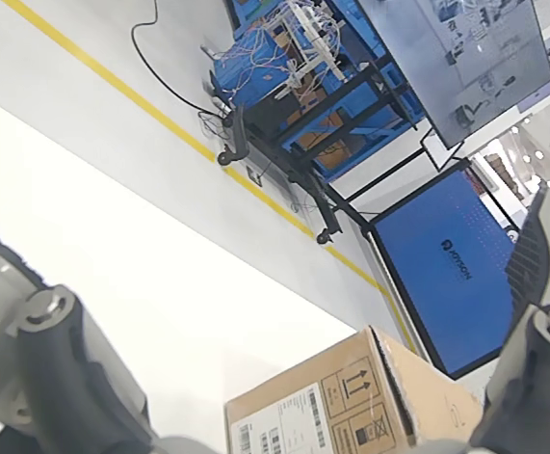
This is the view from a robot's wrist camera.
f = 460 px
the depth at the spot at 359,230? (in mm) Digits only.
4088
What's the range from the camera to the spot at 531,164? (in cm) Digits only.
537.5
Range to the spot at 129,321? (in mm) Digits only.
409
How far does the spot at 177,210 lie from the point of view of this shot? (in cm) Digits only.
187.1
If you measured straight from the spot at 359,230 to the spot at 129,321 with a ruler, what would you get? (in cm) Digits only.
378.2
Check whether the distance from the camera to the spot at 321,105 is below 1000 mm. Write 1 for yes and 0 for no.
0
